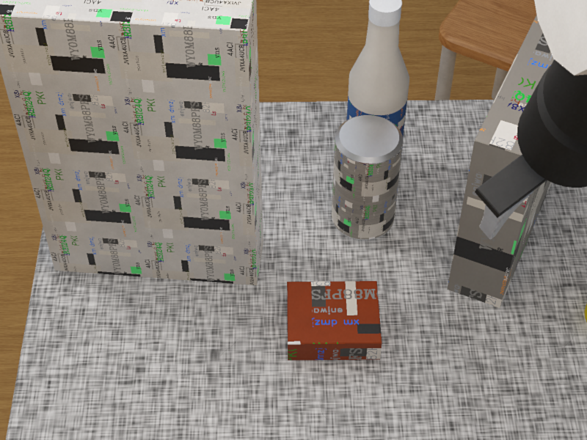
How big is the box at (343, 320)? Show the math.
Physical size ≈ 8.6 cm
Edges: (288, 321), (379, 320)
Size in pixels = sqrt((379 - 288)^2 + (321 - 320)^2) = 91 px
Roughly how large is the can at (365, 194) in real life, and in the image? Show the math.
Physical size ≈ 13.2 cm
Edges: (363, 239), (370, 115)
Size in pixels = sqrt((370 - 363)^2 + (239 - 115)^2) = 124 px
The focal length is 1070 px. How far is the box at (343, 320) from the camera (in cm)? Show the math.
Depth = focal length * physical size / size in pixels = 1070 * 8.6 / 91 = 101.1 cm
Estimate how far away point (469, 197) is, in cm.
95.8
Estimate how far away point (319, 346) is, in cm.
99.2
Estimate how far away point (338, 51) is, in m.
2.607
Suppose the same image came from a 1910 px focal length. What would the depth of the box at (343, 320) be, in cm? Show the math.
Depth = focal length * physical size / size in pixels = 1910 * 8.6 / 91 = 180.5 cm
